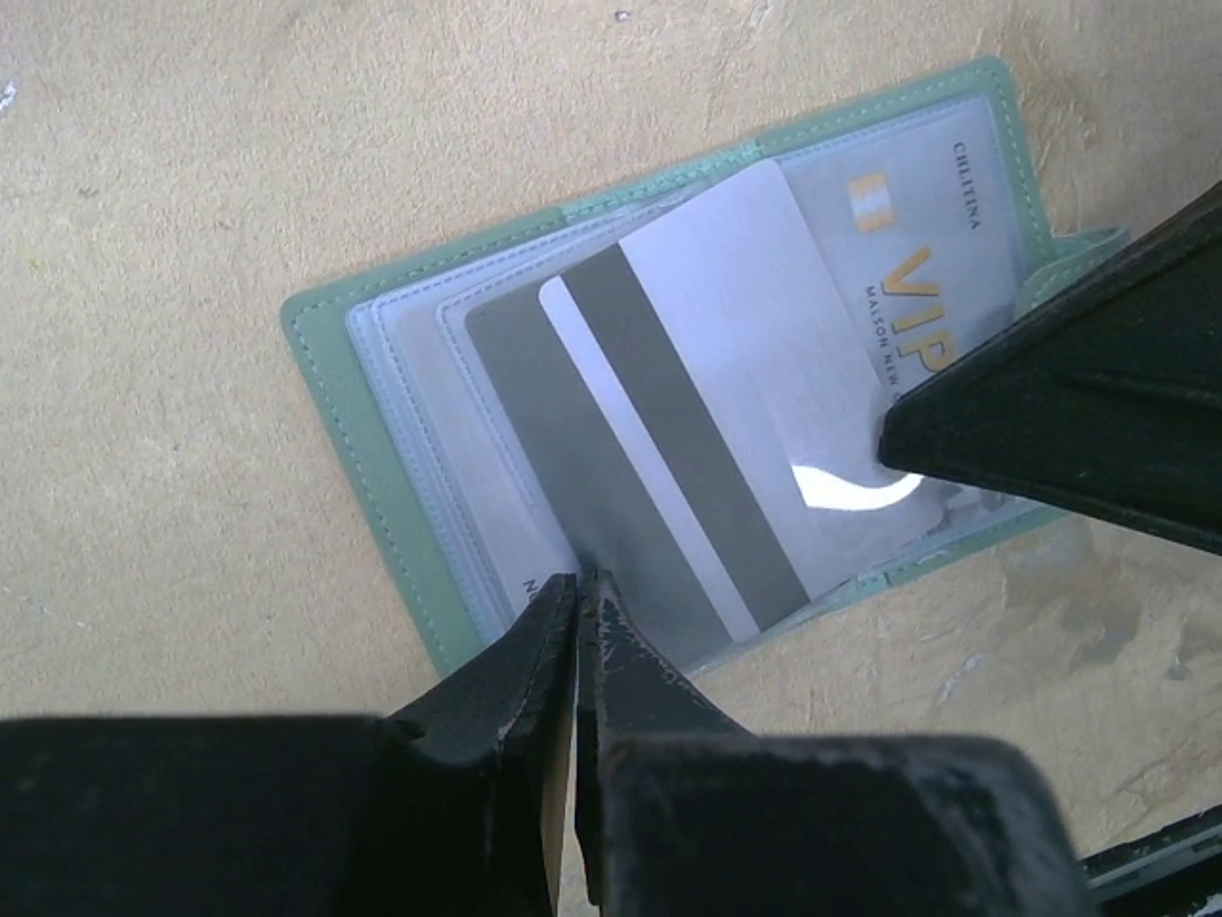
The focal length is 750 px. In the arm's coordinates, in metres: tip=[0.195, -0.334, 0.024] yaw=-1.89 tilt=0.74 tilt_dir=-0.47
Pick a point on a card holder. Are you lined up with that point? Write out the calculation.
Card holder: at (375, 339)
Going straight down, the gripper lands at: (574, 574)
Offset right in the picture ≈ -0.041 m
Offset up in the picture ≈ 0.050 m
Picture right, in the arm's axes = (cos(yaw), sin(yaw)) = (cos(-1.89), sin(-1.89)) = (-0.314, -0.949)
Picture up, in the arm's axes = (-sin(yaw), cos(yaw)) = (0.949, -0.314)
Move = offset right × picture right + offset up × picture up = -0.041 × (-0.314, -0.949) + 0.050 × (0.949, -0.314) = (0.060, 0.023) m
New position = tip + move = (0.195, -0.334) + (0.060, 0.023) = (0.255, -0.311) m
Distance to move = √(0.060² + 0.023²) = 0.064 m
Lined up (within 0.02 m)? 0.064 ≥ 0.02, so no
